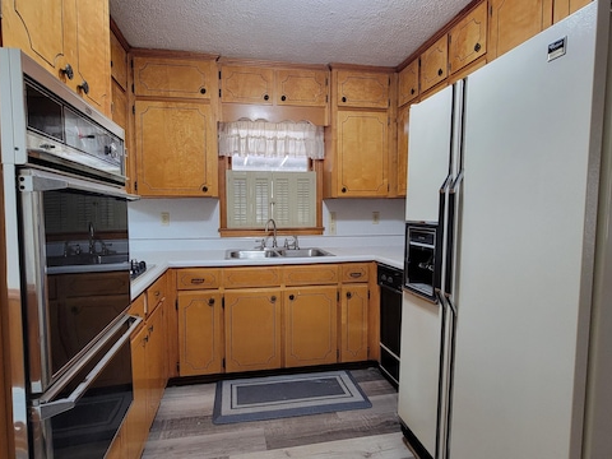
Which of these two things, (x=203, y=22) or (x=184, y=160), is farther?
(x=184, y=160)

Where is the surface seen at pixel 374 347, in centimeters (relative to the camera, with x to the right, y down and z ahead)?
(51, 90, 258)

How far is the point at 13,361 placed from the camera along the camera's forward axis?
0.64m

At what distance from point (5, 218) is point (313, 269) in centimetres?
199

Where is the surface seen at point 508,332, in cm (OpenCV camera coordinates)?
(67, 34, 115)

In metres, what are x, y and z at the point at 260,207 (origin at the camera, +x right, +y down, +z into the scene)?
(-0.40, -0.20, 2.92)

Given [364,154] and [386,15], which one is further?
[364,154]

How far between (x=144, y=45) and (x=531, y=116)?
2423 millimetres

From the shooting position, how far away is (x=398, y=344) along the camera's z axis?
2.25m

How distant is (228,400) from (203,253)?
114 cm

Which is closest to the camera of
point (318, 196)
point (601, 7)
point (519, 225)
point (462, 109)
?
point (601, 7)

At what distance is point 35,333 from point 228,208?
7.35ft

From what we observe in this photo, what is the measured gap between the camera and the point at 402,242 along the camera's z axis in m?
3.26

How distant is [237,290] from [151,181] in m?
1.05

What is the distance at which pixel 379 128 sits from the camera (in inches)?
112

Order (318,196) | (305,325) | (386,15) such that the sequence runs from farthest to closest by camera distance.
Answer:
(318,196)
(305,325)
(386,15)

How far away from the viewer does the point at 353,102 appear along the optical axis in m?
2.79

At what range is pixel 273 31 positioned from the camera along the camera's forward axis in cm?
219

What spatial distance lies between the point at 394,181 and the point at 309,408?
6.18 ft

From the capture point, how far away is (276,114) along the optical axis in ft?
8.79

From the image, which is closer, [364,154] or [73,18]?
[73,18]

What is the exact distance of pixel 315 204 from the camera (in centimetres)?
304

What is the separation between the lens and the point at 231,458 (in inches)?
65.0
